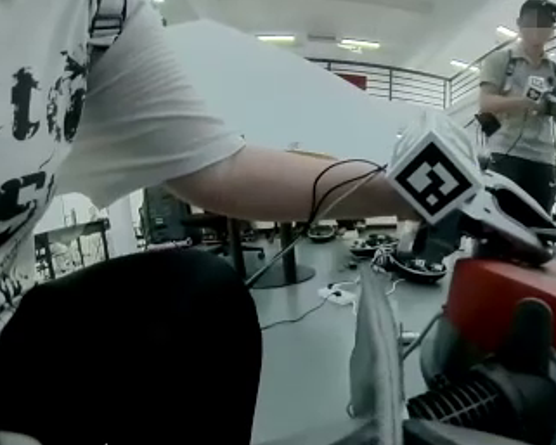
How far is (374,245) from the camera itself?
215.6cm

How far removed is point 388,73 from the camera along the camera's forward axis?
5835mm

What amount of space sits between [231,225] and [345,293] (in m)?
0.963

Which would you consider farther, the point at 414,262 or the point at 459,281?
the point at 414,262

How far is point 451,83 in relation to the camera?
219.84 inches

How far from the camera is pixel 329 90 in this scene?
402.7cm

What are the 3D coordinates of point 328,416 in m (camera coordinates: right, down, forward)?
(0.087, 0.475, 0.533)

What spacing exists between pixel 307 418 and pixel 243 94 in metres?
3.605

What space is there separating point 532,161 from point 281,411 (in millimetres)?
1595

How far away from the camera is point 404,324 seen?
2.932 feet

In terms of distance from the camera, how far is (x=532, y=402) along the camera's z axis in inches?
2.73

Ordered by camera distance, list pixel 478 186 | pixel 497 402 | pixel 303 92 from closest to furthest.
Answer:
pixel 497 402 → pixel 478 186 → pixel 303 92

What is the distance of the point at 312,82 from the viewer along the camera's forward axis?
3.879 meters

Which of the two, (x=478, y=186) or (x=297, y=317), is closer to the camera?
(x=478, y=186)

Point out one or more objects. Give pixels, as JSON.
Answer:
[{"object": "grey woven strip", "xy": [381, 440]}]

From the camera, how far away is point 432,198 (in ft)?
0.686

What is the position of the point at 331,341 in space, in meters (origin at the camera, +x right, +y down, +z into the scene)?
(0.173, 0.432, 0.880)

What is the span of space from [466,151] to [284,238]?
1.496 meters
